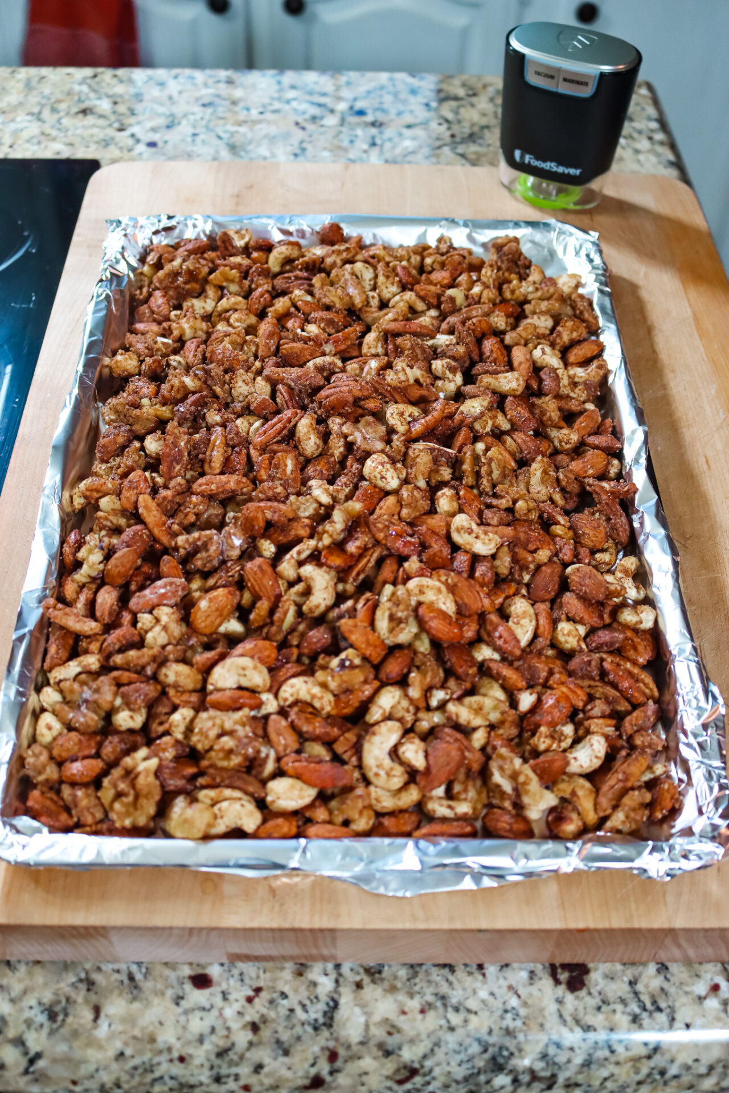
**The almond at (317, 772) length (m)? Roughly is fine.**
0.03 m

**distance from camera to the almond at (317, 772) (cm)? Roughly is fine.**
47 cm

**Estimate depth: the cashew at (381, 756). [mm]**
473 mm

